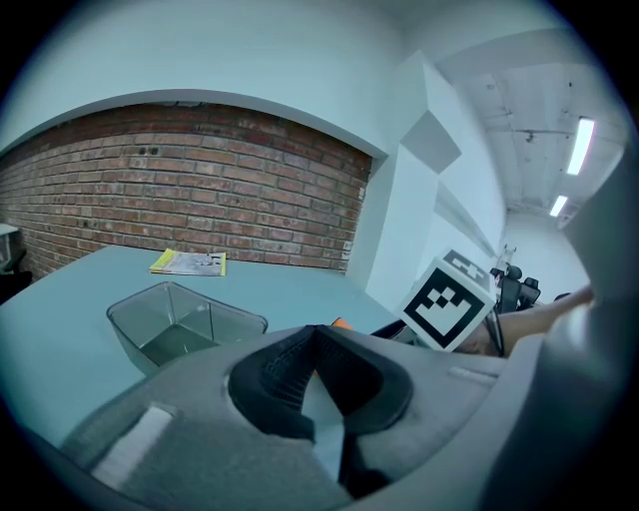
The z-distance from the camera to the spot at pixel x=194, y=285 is 37 cm.
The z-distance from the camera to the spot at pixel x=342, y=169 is 72 cm.
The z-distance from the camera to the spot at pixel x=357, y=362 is 7 cm.
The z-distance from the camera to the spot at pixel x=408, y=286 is 89 cm.
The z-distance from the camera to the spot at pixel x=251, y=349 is 7 cm.
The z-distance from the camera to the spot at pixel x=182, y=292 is 21 cm.
